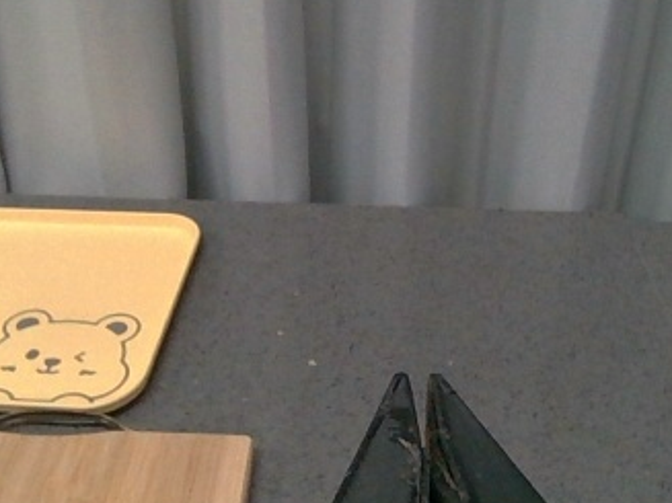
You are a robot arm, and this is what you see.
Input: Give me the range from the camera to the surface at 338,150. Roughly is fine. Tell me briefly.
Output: From the lens, the surface at 338,150 is about 73 cm away.
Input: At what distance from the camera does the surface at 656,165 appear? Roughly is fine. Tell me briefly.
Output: Seen from the camera, the surface at 656,165 lies at a depth of 72 cm.
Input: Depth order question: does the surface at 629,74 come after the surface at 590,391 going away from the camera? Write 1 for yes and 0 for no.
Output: 1
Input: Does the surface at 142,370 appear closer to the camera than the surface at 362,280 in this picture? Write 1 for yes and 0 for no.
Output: 1
